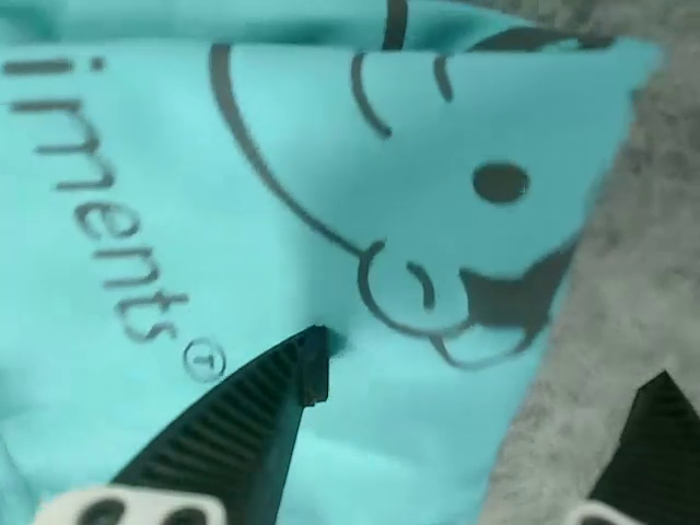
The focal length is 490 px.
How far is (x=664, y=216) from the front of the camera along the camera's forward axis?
128mm

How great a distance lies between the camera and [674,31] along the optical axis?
10.8cm

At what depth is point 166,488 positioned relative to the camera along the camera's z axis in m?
0.08

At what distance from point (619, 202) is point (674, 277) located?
0.03 m

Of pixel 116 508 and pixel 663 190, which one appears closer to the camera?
pixel 116 508

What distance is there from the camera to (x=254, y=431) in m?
0.09

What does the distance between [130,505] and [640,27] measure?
134 mm

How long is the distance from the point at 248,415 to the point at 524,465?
0.383 ft

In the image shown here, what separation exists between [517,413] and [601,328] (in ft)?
0.13

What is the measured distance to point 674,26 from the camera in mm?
108

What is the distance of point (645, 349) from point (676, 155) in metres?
0.06

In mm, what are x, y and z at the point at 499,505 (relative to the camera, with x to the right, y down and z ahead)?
(51, 90, 184)

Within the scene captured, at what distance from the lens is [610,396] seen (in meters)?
0.16

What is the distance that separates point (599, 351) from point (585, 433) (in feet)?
0.11

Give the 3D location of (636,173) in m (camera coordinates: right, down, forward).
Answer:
(0.068, -0.022, 0.123)

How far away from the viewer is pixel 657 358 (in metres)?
0.15

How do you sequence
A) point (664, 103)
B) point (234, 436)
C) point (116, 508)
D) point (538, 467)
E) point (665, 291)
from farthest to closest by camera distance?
point (538, 467) → point (665, 291) → point (664, 103) → point (234, 436) → point (116, 508)

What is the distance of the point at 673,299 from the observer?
0.14 m

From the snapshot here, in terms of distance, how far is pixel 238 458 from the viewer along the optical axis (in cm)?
8.7

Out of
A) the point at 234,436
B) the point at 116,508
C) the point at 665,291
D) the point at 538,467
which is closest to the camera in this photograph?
the point at 116,508

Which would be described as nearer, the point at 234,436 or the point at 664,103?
the point at 234,436

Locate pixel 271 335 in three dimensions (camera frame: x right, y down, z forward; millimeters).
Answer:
(-25, 20, 139)
